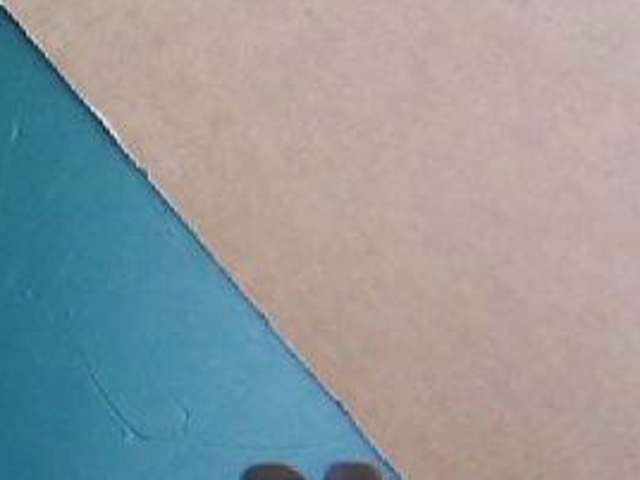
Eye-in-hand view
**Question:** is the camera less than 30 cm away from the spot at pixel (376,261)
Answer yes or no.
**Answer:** yes

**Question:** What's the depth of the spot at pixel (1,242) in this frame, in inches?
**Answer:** The camera is 8.9 in from the spot at pixel (1,242).

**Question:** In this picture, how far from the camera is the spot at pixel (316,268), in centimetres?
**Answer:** About 22.3 cm.

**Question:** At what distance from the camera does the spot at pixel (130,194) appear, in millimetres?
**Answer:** Close to 228 mm.

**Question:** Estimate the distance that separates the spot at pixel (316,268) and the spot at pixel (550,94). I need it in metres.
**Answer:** They're about 0.057 m apart.

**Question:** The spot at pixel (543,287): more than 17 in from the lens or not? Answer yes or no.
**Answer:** no

